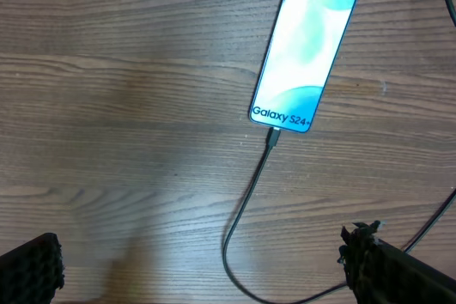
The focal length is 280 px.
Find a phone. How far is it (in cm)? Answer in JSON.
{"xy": [313, 15], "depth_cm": 29.4}
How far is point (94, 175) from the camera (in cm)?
35.3
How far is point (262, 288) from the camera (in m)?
0.41
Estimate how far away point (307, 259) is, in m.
0.40
